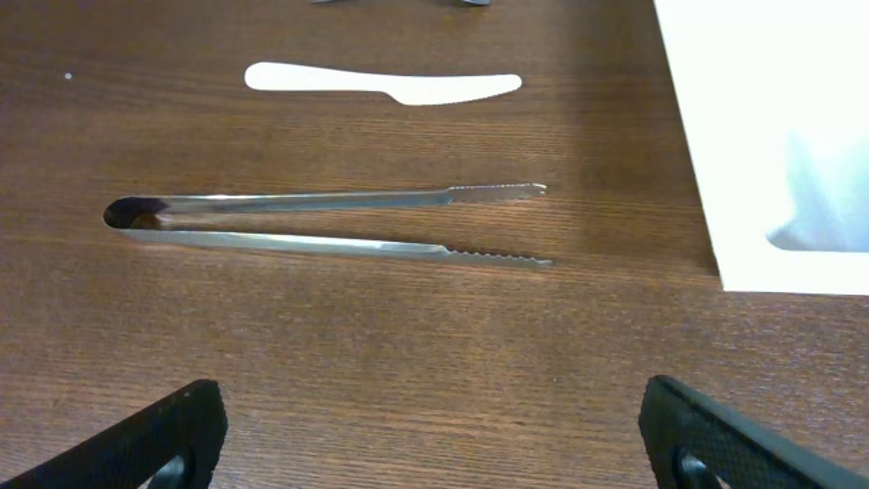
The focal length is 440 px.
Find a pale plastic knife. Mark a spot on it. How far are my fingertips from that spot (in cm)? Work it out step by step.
Where the fingertips would meet: pixel (432, 401), depth ≈ 9.5 cm
Pale plastic knife: pixel (279, 76), depth ≈ 28.5 cm
Forward = object depth - fingertip depth = 28.5 - 9.5 = 19.0 cm
Right of the fingertips ≈ -10.2 cm
Down from the fingertips ≈ -14.4 cm
Distance = √(forward² + right² + down²) = √(19.0² + (-10.2)² + (-14.4)²) = 25.9 cm
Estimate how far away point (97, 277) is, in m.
0.23
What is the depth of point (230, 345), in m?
0.21
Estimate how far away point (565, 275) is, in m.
0.20
